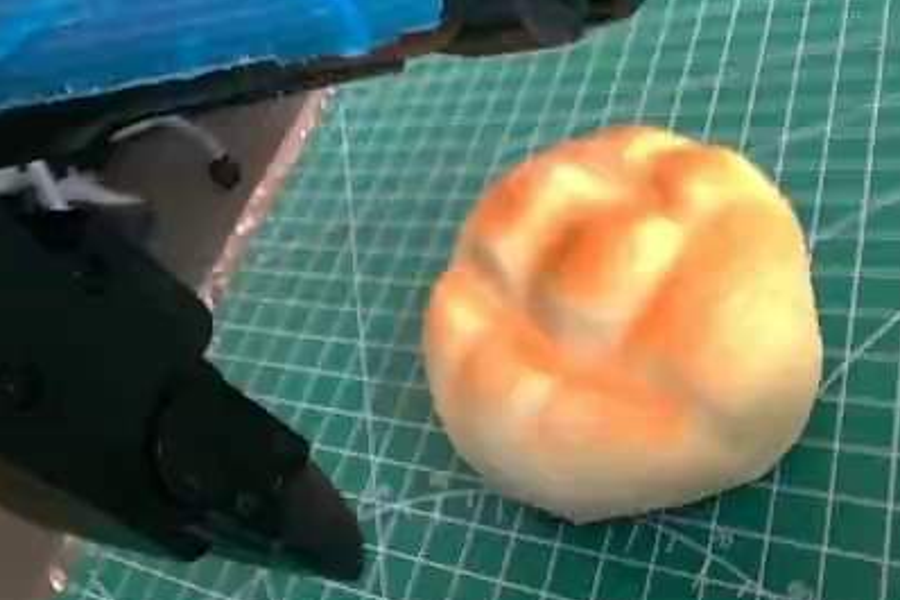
[INFO] the round bun width estimate: 0.072 m
[INFO] sensor-to-round bun distance: 0.149 m
